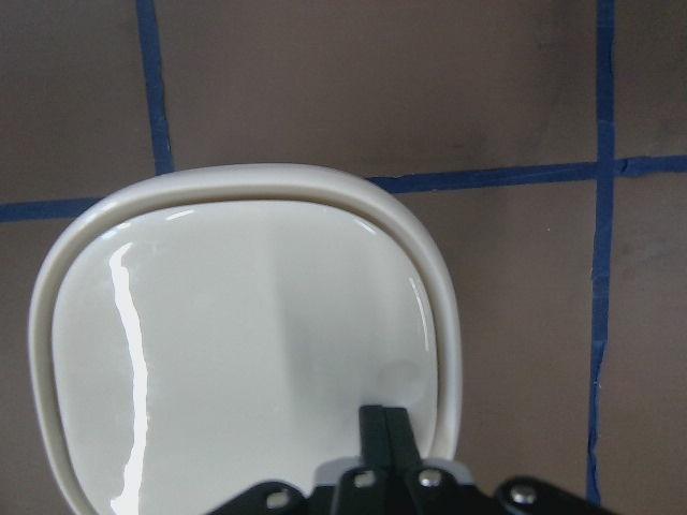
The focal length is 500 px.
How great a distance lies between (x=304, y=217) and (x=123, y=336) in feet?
0.22

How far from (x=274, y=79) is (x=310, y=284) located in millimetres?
152

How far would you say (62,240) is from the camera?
147mm

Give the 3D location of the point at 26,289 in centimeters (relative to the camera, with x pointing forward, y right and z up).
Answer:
(27.5, -18.0, -1.9)

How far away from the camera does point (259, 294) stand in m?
0.15

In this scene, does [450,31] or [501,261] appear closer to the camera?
[450,31]

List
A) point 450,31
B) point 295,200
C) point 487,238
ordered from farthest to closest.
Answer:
1. point 487,238
2. point 450,31
3. point 295,200

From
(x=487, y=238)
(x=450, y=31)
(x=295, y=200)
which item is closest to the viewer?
(x=295, y=200)

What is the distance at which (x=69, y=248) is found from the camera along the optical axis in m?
0.15

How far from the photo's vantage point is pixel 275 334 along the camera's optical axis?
15.5 cm

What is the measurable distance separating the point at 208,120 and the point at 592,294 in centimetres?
23.9

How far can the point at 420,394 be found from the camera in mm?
158

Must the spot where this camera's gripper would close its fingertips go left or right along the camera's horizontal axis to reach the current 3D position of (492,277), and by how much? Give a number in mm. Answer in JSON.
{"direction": "right", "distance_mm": 72}

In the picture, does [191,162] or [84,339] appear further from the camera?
[191,162]

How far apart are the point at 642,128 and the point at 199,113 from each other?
0.24 metres

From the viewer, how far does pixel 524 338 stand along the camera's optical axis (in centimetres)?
29.6

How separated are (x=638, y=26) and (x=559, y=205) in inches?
4.08

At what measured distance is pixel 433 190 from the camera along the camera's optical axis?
10.91 inches

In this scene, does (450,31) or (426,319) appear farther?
(450,31)

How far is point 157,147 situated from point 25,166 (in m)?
0.07

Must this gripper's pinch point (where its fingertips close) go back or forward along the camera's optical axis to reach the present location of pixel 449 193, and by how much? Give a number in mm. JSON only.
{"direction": "forward", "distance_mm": 118}

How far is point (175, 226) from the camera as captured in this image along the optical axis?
0.478ft

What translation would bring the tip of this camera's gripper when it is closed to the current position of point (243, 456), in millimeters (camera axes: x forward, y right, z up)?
(4, -46, -7)

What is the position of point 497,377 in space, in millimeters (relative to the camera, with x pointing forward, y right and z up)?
(299, 89, -74)

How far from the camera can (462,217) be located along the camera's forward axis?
0.921 feet

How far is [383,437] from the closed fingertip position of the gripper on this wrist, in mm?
27

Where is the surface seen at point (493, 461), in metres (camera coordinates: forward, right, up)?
(0.309, 0.089, -0.130)
